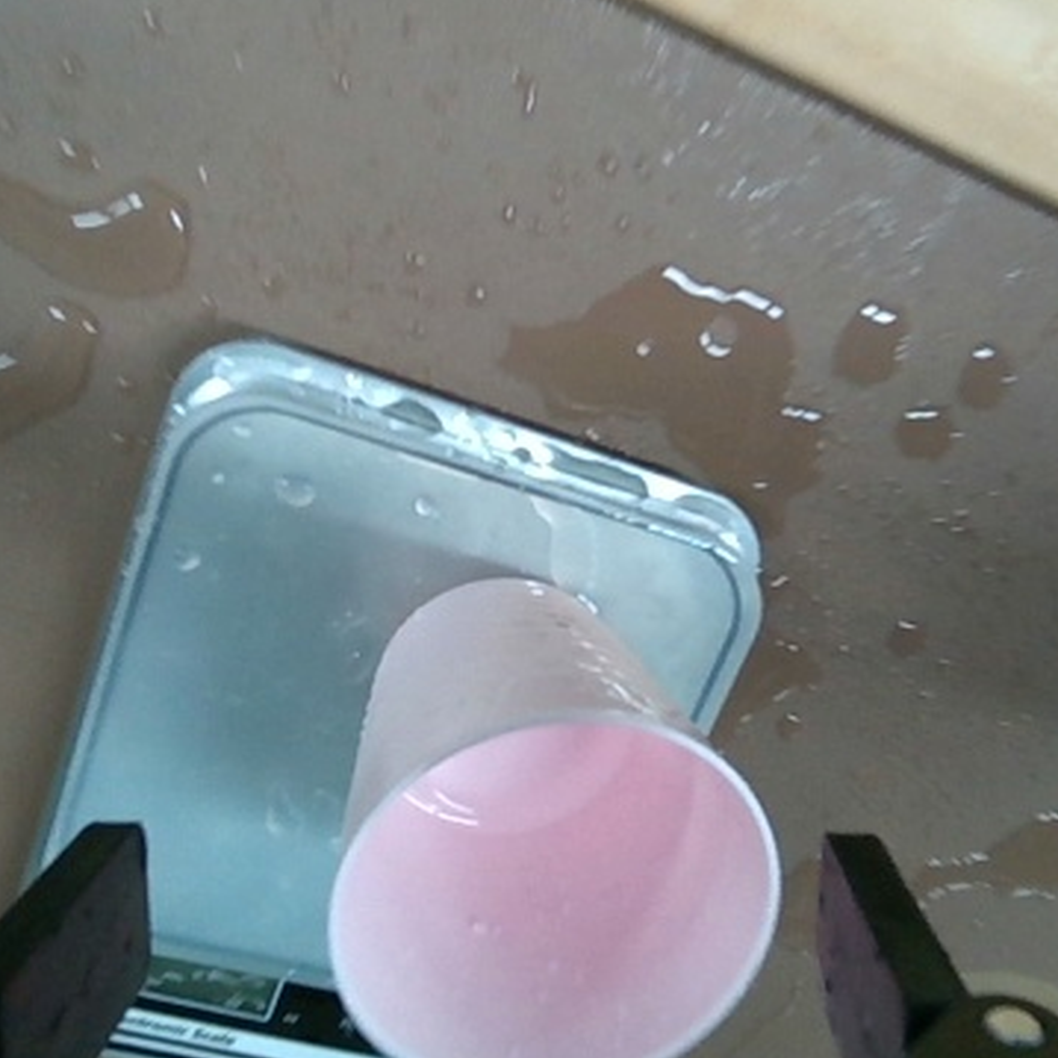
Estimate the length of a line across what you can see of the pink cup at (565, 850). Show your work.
True size ≈ 7.4 cm
Opposite edges: (348, 807), (778, 893)
Size in pixels = √((778 - 348)² + (893 - 807)²) = 439 px
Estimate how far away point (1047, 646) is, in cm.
33.0
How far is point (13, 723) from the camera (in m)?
0.296
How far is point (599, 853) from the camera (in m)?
0.241
